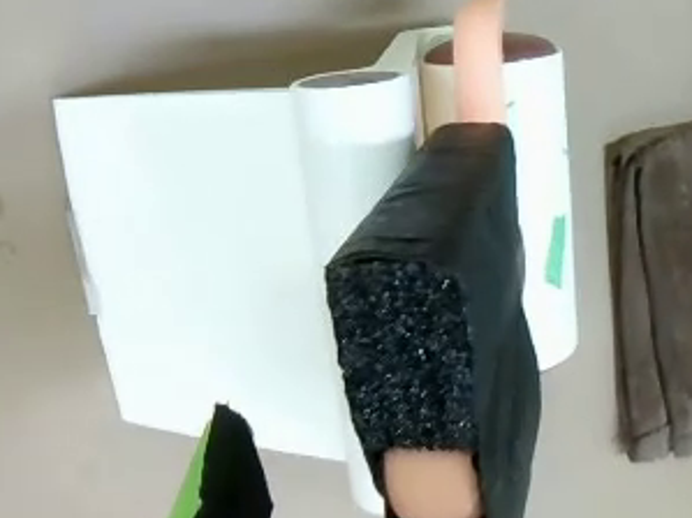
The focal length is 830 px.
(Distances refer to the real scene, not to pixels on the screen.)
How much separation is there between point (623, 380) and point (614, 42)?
155 mm

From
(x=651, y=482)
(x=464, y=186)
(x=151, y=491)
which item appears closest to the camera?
(x=464, y=186)

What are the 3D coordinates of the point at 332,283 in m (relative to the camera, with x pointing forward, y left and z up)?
(0.120, 0.002, -0.004)

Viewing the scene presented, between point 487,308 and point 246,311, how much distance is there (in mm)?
102

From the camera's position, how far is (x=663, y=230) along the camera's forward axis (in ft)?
1.15

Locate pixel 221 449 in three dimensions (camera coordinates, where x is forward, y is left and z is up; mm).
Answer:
(131, 21, -30)

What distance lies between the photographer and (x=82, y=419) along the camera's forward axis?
26.0 cm

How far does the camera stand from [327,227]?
18.5cm

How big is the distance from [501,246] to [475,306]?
0.02m

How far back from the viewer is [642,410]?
0.37 m

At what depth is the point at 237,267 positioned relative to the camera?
8.61 inches

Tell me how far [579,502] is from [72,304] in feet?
0.84

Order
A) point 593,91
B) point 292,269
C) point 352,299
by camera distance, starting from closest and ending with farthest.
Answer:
1. point 352,299
2. point 292,269
3. point 593,91

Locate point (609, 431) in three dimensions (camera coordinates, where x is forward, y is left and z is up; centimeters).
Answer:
(37.7, -12.3, -8.4)

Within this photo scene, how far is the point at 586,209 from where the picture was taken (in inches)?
13.24

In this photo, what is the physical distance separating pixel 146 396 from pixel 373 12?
14.5 centimetres

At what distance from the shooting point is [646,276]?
1.158 feet

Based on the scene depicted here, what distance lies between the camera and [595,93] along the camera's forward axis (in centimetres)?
32.4

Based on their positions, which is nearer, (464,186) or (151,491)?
(464,186)

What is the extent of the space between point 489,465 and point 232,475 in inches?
1.62

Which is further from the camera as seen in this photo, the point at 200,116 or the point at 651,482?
the point at 651,482

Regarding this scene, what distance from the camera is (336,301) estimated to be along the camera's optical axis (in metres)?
0.12
